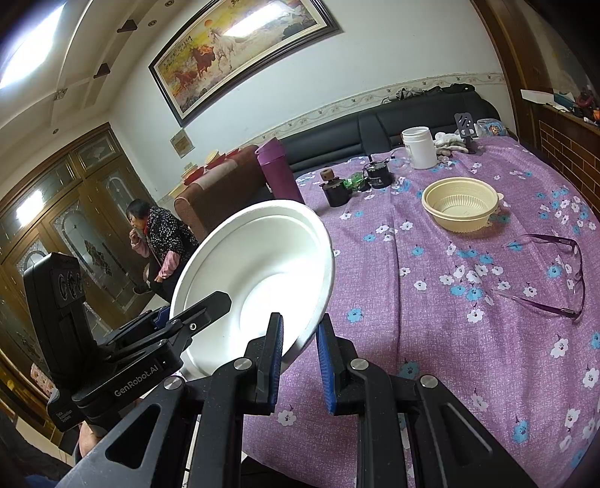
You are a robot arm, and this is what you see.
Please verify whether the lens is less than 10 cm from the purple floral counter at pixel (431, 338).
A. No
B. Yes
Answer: A.
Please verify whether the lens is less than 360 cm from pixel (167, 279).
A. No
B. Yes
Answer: B.
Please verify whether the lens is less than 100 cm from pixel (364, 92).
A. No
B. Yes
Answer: A.
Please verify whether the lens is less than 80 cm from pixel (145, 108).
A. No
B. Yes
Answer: A.
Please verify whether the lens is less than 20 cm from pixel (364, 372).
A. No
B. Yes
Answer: B.
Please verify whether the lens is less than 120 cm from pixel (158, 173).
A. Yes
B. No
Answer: B.
